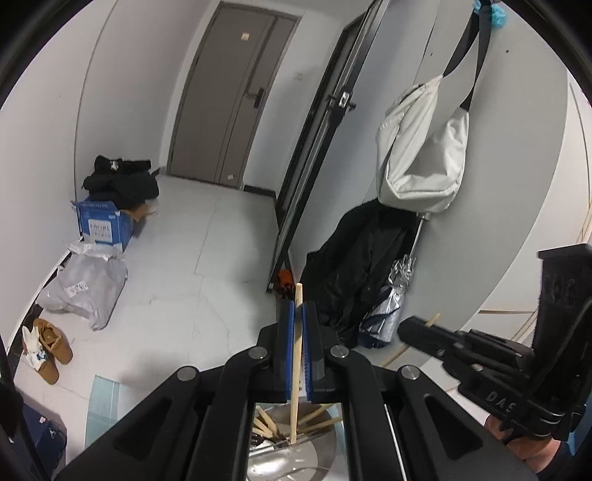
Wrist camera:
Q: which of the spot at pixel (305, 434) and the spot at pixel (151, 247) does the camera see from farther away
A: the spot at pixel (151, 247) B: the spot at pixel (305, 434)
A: A: the spot at pixel (151, 247)
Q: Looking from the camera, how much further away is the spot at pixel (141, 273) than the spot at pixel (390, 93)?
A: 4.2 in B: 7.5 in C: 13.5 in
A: C: 13.5 in
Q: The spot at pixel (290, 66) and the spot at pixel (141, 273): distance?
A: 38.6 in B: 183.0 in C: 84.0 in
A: C: 84.0 in
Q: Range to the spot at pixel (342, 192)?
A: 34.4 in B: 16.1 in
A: A: 34.4 in
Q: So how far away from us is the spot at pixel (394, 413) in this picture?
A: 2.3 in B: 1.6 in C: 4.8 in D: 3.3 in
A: A: 2.3 in
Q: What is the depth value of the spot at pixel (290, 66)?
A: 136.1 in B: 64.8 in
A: B: 64.8 in
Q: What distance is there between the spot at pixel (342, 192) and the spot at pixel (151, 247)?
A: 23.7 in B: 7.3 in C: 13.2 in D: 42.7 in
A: D: 42.7 in
